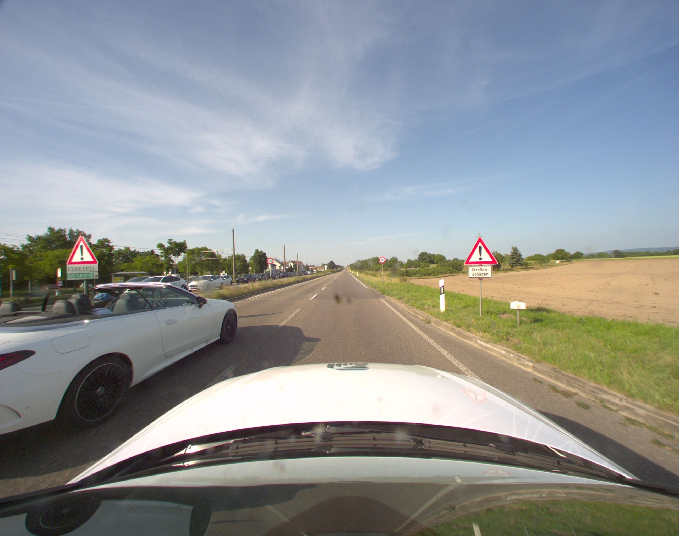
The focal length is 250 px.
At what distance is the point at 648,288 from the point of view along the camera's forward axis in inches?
746

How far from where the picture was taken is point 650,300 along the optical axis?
1269 centimetres

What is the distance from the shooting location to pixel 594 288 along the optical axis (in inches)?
761

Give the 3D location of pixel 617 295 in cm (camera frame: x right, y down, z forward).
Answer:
(1613, 169, 1502)

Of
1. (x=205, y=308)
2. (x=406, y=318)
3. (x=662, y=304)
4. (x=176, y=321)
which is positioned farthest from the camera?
(x=662, y=304)

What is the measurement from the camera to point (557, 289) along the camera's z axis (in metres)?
19.8

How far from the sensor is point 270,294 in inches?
671

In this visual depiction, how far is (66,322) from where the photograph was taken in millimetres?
3446

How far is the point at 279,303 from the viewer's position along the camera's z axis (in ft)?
39.2

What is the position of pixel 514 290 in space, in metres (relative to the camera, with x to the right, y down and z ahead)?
(12.57, 1.78, 18.76)

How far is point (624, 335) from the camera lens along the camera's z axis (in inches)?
187

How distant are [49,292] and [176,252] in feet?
117

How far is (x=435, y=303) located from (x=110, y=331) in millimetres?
9005

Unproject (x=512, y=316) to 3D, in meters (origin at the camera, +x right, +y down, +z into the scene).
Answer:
(4.48, 1.32, 6.77)

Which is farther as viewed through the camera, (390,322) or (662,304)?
(662,304)

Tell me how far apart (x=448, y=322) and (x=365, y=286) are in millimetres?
17030

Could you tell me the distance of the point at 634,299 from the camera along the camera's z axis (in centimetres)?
1315

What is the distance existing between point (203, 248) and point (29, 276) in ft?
105

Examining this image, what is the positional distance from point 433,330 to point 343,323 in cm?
248

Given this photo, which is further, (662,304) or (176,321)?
(662,304)

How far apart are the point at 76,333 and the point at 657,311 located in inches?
615

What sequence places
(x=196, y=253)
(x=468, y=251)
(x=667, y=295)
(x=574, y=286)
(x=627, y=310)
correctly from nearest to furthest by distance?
(x=468, y=251) → (x=627, y=310) → (x=667, y=295) → (x=574, y=286) → (x=196, y=253)

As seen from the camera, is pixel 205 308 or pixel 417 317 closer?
pixel 205 308
